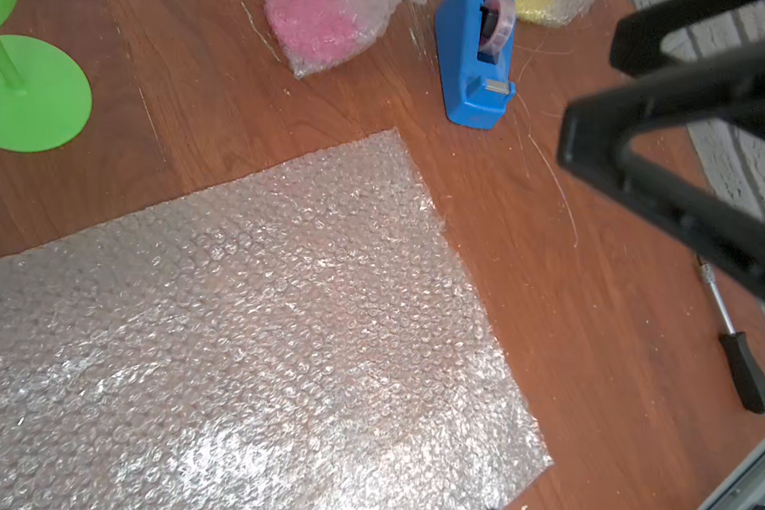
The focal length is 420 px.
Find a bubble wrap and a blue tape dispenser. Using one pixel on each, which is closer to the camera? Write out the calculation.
Bubble wrap: pixel (242, 351), depth: about 27.7 cm
Blue tape dispenser: pixel (476, 12), depth: about 34.4 cm
Compare the depths: 27.7 < 34.4
Answer: bubble wrap
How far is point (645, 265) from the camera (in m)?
0.436
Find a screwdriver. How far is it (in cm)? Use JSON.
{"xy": [752, 385], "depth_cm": 43.9}
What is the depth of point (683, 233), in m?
0.094
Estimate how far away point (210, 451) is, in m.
0.260
